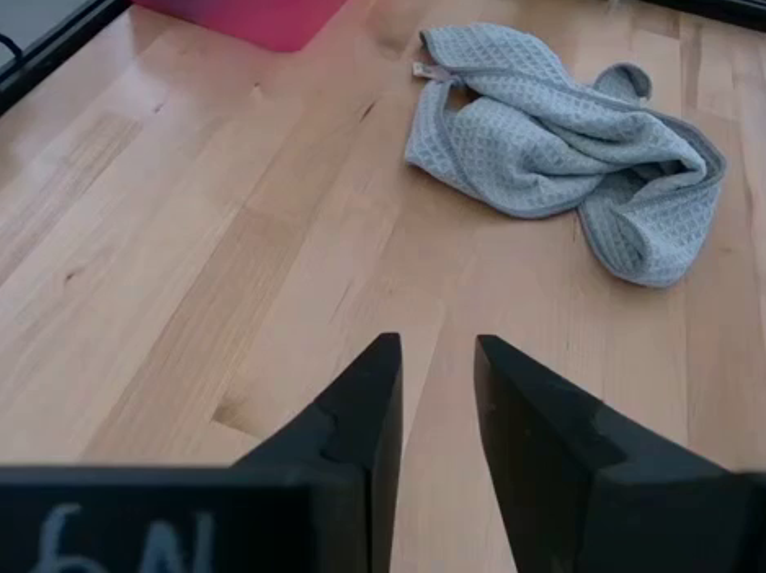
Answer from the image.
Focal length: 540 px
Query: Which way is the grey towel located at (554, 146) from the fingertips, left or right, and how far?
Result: Approximately 4 in to the right.
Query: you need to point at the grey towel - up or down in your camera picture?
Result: Up, in the camera frame.
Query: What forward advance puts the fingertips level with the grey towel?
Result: Close to 10 in.
